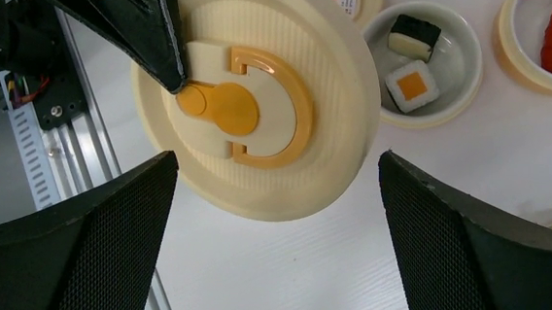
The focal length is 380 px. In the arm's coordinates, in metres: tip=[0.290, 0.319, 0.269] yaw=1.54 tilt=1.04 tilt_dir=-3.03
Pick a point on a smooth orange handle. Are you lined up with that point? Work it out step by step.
Smooth orange handle: at (222, 109)
Going straight down, the gripper lands at: (282, 157)
Offset right in the picture ≈ -0.026 m
Offset up in the picture ≈ 0.021 m
Picture right, in the arm's axes = (cos(yaw), sin(yaw)) = (cos(1.54), sin(1.54)) = (0.031, 1.000)
Picture up, in the arm's axes = (-sin(yaw), cos(yaw)) = (-1.000, 0.031)
Move = offset right × picture right + offset up × picture up = -0.026 × (0.031, 1.000) + 0.021 × (-1.000, 0.031) = (-0.022, -0.025) m
New position = tip + move = (0.290, 0.319) + (-0.022, -0.025) = (0.268, 0.294) m
Distance to move = √((-0.022)² + (-0.025)²) = 0.033 m
Lined up (within 0.02 m)? 0.033 ≥ 0.02, so no
